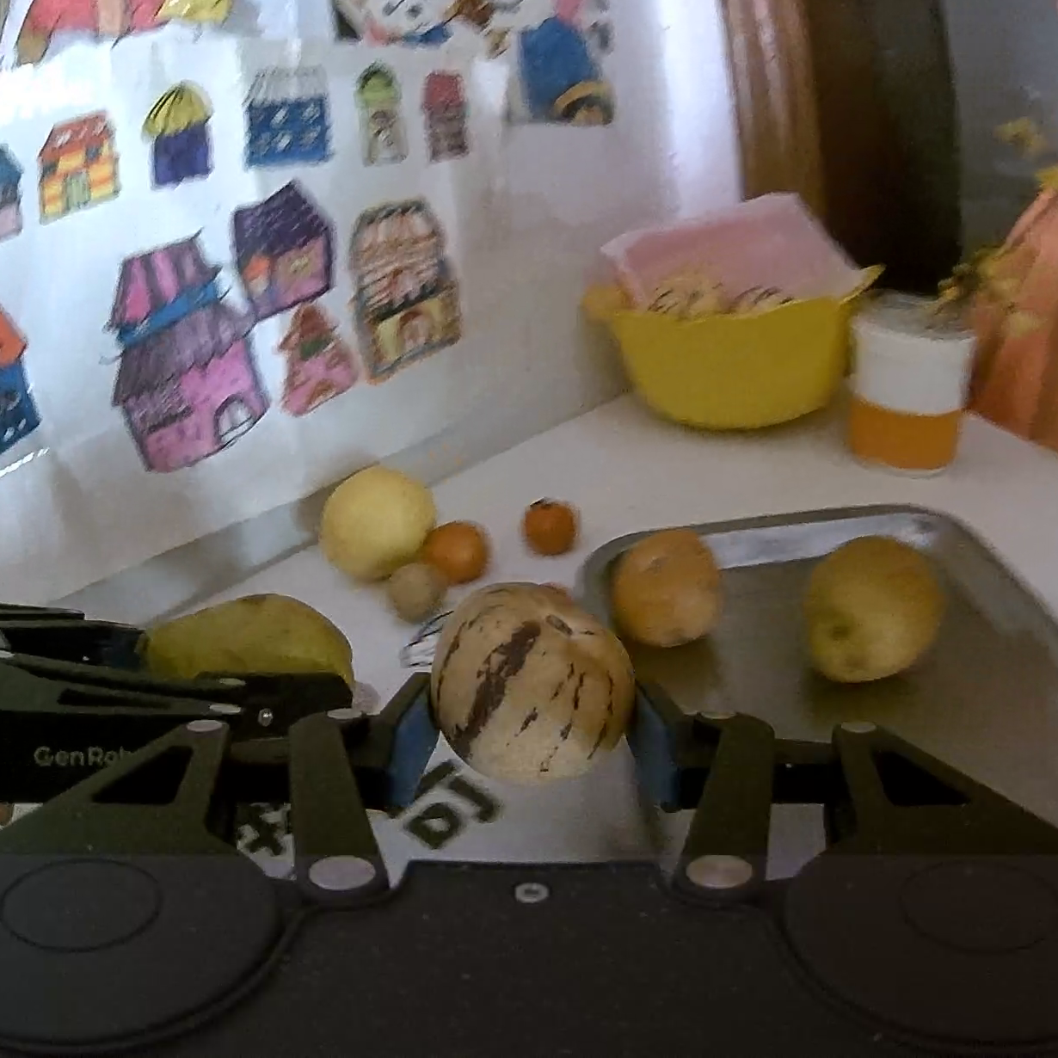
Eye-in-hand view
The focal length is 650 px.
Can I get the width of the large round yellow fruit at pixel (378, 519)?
Roughly 5.2 cm.

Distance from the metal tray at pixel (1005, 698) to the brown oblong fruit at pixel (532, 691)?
Roughly 20.5 cm.

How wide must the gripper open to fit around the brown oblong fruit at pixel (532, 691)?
Roughly 4.0 cm.

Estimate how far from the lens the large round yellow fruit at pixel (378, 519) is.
Roughly 30.3 cm.

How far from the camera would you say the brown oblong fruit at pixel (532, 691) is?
Roughly 11.4 cm.

